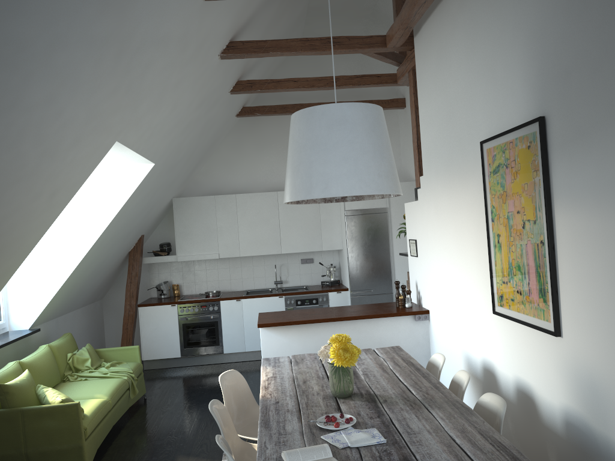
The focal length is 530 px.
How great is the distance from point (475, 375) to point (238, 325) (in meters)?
3.98

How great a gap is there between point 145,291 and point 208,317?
4.36 ft

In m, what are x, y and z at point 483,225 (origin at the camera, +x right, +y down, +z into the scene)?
(1.24, -0.03, 3.77)

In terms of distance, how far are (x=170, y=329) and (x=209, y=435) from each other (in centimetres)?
276

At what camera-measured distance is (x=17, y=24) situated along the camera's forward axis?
2.26m

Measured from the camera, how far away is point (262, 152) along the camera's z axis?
816 cm

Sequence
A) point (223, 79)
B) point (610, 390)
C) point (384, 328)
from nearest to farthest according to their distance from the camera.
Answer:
point (610, 390) → point (384, 328) → point (223, 79)

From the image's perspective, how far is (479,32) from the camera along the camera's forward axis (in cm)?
361

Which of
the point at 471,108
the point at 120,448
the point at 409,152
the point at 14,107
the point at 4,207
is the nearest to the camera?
the point at 14,107

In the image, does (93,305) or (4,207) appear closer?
(4,207)

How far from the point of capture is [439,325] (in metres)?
4.93

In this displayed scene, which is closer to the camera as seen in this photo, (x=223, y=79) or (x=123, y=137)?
(x=123, y=137)

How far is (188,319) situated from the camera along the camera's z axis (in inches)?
287

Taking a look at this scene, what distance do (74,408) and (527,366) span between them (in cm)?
322

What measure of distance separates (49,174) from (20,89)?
1021 millimetres

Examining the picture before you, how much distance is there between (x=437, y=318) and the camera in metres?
4.97

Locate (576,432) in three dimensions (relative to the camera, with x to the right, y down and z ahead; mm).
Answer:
(1394, 1049, 2763)

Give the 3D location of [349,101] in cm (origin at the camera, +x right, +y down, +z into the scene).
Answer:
(62, -189, 782)

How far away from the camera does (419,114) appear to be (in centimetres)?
509

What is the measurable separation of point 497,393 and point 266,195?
4719 mm

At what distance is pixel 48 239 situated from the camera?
5534 millimetres

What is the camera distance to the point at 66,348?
556 cm

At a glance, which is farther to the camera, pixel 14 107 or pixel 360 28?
pixel 360 28
